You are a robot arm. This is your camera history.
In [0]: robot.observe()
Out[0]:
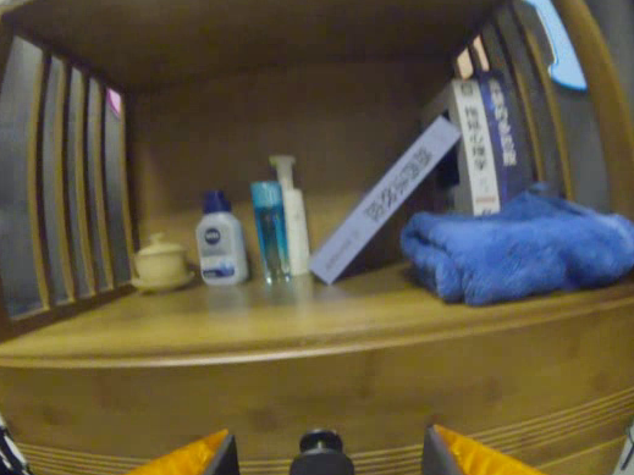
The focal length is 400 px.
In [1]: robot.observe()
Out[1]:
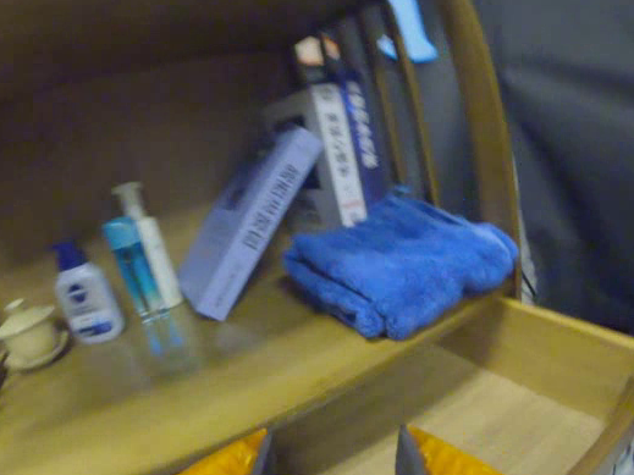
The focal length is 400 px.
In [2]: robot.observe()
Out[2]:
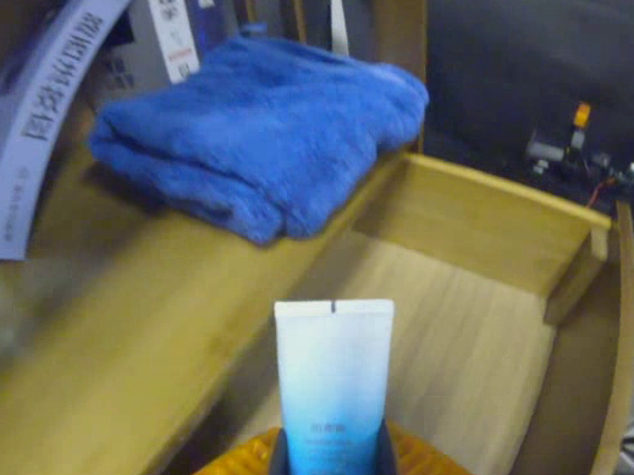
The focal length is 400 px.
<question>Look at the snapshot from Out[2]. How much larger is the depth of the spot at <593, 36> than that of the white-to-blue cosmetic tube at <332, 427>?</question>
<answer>I'd say 0.519 m.</answer>
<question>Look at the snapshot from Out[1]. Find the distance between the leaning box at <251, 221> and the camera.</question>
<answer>Maybe 0.390 m.</answer>
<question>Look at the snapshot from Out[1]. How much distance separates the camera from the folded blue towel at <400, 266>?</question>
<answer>Around 0.297 m.</answer>
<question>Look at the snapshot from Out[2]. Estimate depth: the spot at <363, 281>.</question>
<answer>It's 0.319 m away.</answer>
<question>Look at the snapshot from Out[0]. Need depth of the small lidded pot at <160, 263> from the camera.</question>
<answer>The small lidded pot at <160, 263> sits about 0.481 m away.</answer>
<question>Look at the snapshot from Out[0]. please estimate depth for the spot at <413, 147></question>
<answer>0.419 m.</answer>
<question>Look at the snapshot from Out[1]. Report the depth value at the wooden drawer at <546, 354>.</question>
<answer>I'd estimate 0.294 m.</answer>
